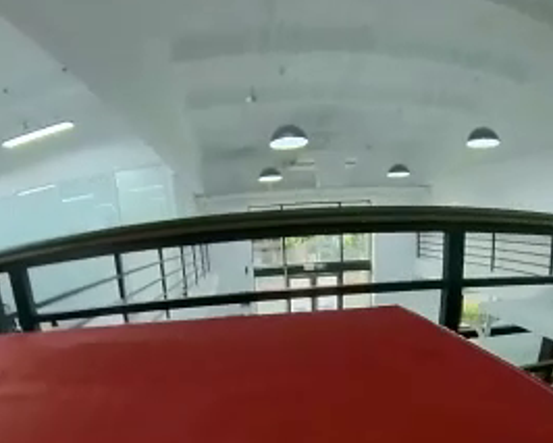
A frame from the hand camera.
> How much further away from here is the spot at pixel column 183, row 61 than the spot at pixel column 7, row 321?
352.5 centimeters, approximately.
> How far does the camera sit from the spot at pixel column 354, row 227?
Approximately 92.7 centimeters.
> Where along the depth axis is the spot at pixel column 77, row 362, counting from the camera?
Somewhere near 48.3 centimeters.
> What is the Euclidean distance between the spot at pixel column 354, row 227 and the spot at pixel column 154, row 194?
~501.0 centimeters
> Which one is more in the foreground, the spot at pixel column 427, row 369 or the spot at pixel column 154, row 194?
The spot at pixel column 427, row 369 sits closer.
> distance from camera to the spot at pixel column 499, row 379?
That's 36.6 centimeters.
